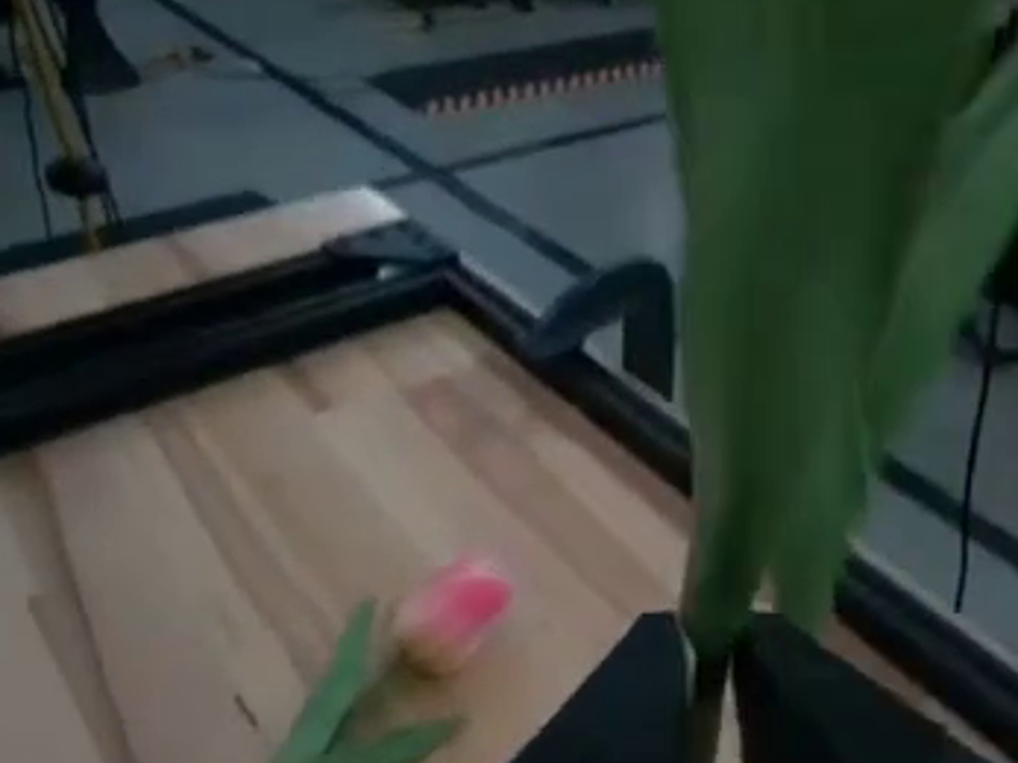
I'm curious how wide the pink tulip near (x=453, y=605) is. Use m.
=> 0.028
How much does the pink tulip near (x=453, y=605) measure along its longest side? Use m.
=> 0.046
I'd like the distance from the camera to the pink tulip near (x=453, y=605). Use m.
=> 0.341
